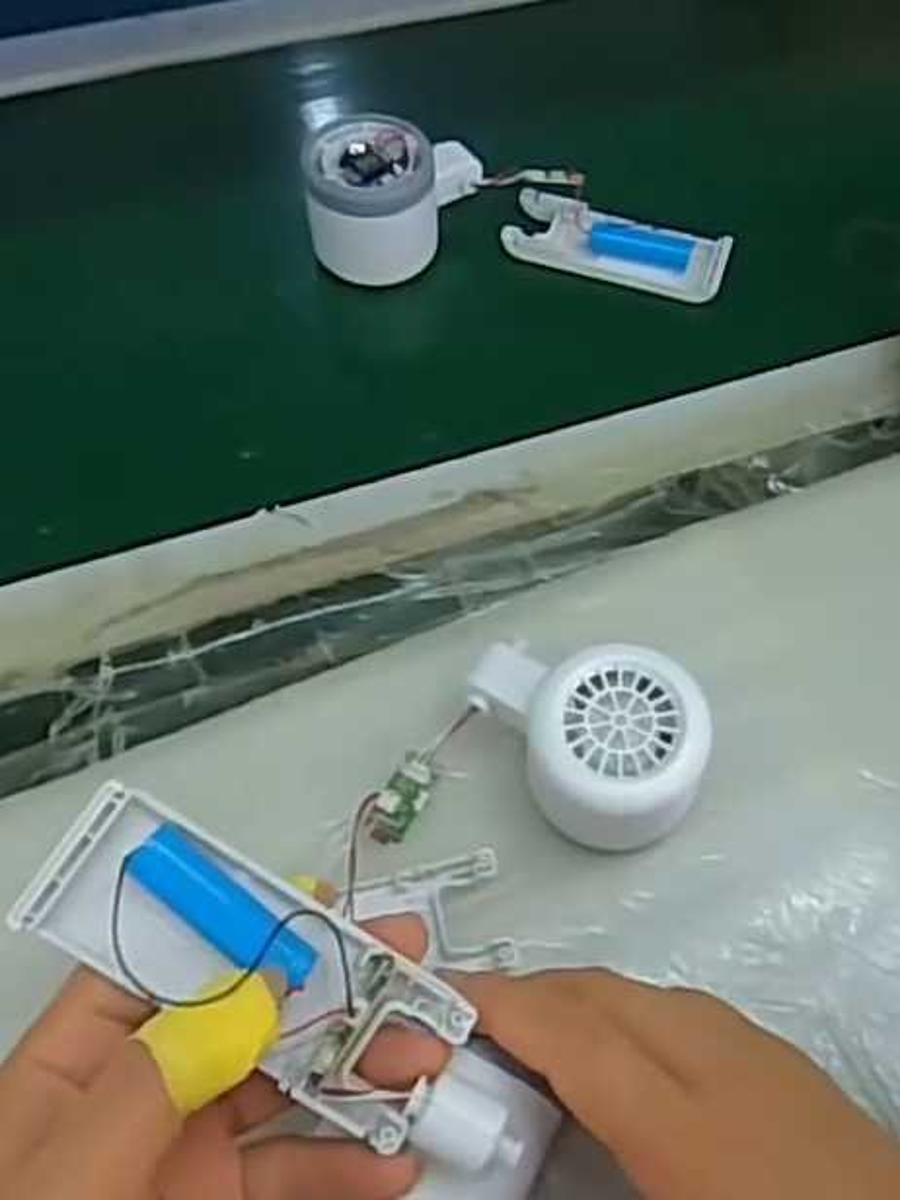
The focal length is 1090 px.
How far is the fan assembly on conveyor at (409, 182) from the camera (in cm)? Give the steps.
Edge pixels: (307, 215), (733, 239)
Physical size ~ 19.8 cm
Size in pixels = sqrt((733 - 307)**2 + (239 - 215)**2) = 427 px
Distance = focal length * physical size / size in pixels = 1090 * 19.8 / 427 = 50.5 cm
